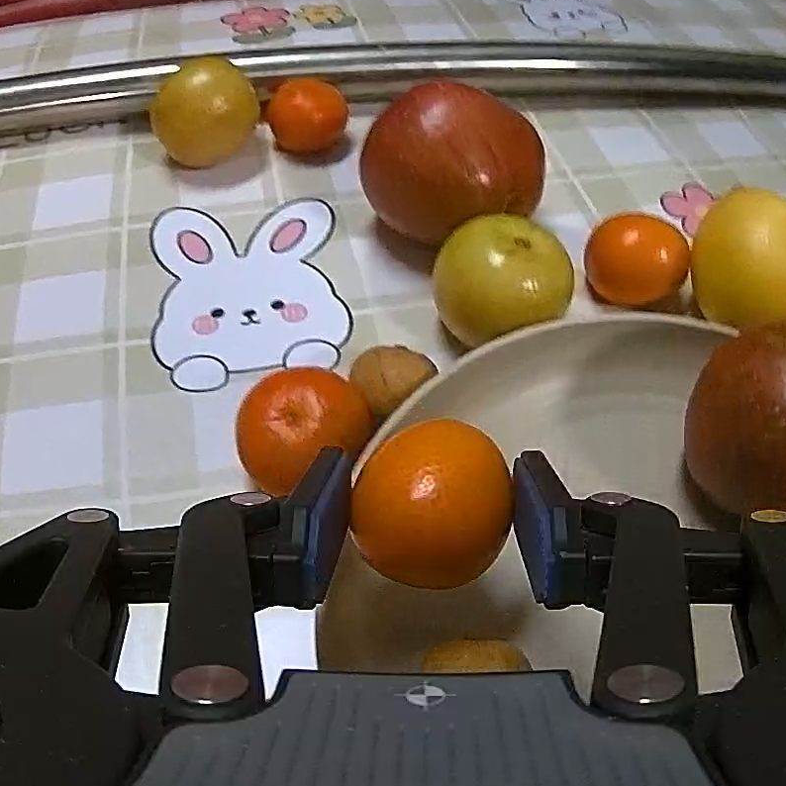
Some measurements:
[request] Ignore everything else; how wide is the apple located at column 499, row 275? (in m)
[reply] approx. 0.046m
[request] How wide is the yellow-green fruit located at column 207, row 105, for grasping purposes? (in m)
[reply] approx. 0.046m
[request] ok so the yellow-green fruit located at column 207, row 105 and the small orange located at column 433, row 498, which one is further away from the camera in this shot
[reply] the yellow-green fruit
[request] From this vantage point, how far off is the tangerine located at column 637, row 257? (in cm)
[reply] approx. 26.3cm
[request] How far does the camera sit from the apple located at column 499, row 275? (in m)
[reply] approx. 0.234m
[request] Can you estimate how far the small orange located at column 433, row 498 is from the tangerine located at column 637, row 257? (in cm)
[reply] approx. 15.4cm
